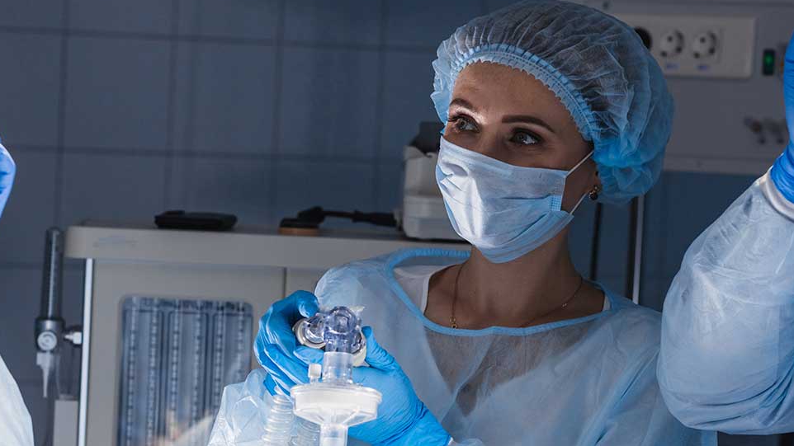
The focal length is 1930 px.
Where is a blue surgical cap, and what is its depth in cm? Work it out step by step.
Position in the image: (577, 80)
Edge pixels: (470, 21), (666, 139)
Size in pixels = sqrt((666 - 470)^2 + (139 - 21)^2) = 229 px
Real size ≈ 26.1 cm
Distance = focal length * real size / size in pixels = 1930 * 26.1 / 229 = 220.0 cm
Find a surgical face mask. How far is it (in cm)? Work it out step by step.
Position in the image: (502, 201)
Edge pixels: (436, 175), (564, 226)
Size in pixels = sqrt((564 - 436)^2 + (226 - 175)^2) = 138 px
Real size ≈ 15.6 cm
Distance = focal length * real size / size in pixels = 1930 * 15.6 / 138 = 218.2 cm
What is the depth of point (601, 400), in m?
2.143
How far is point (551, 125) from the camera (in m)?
2.197
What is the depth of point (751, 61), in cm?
280.7
